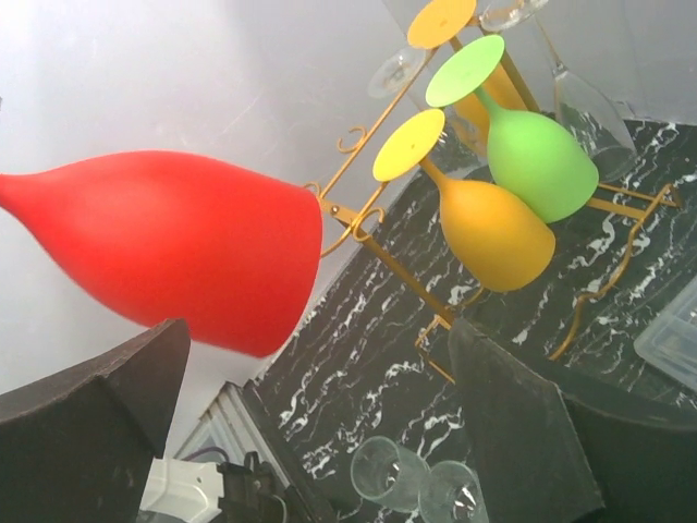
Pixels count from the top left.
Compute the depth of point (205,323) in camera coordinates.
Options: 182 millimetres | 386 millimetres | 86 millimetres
182 millimetres
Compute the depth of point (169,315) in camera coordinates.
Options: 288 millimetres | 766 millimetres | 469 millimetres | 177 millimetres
177 millimetres
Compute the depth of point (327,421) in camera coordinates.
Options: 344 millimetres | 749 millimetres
749 millimetres
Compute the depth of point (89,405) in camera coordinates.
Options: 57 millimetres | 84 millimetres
84 millimetres
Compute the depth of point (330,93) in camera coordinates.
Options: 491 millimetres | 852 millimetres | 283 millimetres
852 millimetres
